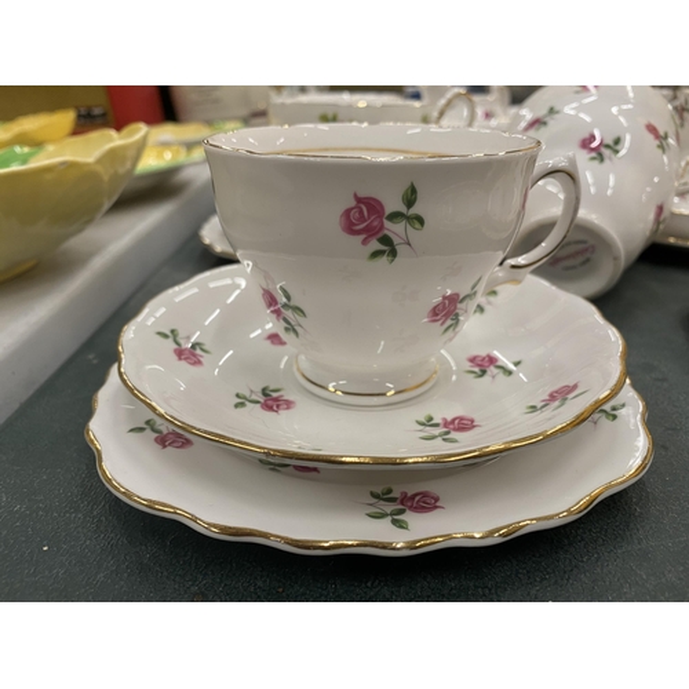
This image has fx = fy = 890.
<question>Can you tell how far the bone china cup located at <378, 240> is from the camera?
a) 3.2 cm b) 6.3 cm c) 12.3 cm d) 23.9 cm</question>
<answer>d)</answer>
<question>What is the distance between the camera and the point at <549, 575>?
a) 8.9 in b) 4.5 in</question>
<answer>a)</answer>
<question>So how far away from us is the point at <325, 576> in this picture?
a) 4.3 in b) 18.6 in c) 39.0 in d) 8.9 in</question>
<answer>d)</answer>
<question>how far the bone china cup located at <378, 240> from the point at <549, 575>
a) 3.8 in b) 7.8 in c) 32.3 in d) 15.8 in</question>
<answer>a)</answer>
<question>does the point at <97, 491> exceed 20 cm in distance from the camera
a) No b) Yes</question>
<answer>b)</answer>
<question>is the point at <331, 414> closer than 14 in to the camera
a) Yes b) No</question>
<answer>a)</answer>
